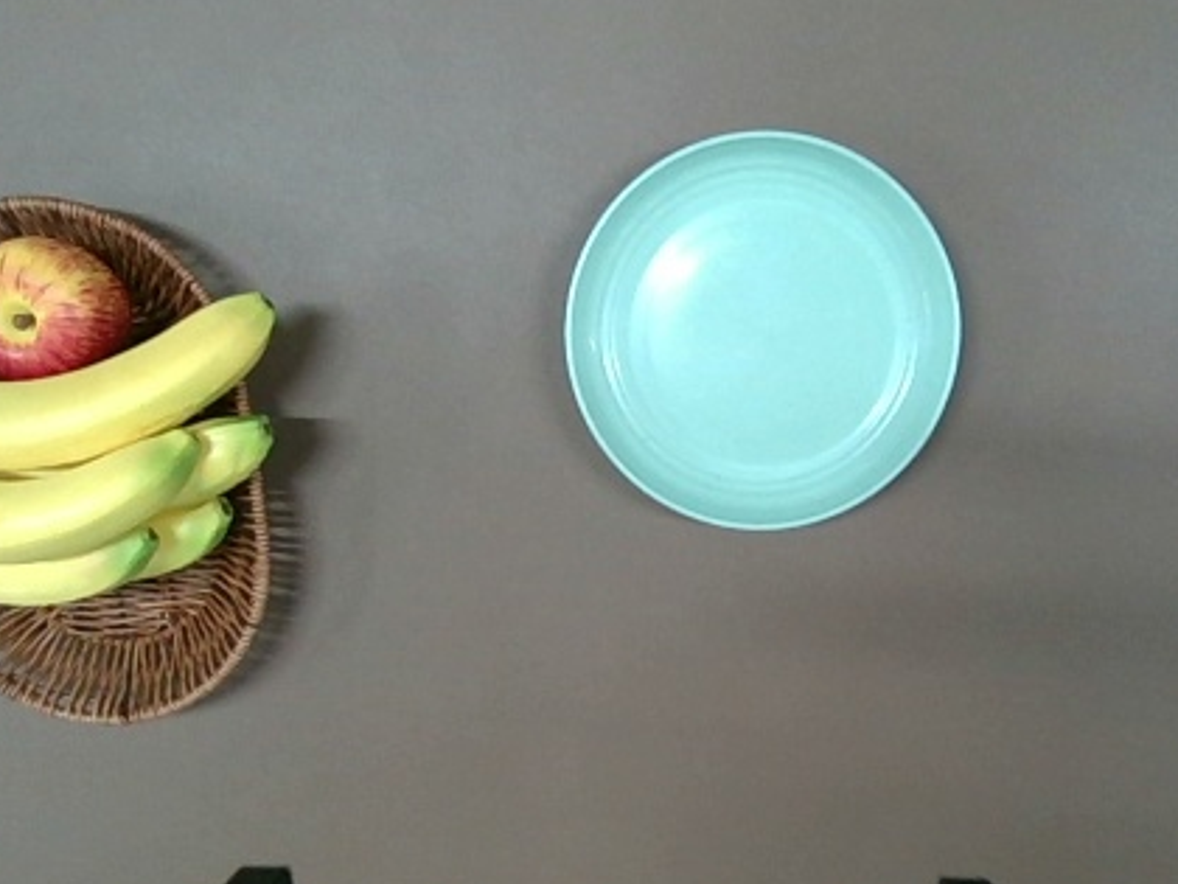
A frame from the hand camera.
the plate located at (761, 321) width, estimated:
19.7 cm.
the brown wicker basket located at (130, 655) distance to camera:
60.9 cm.
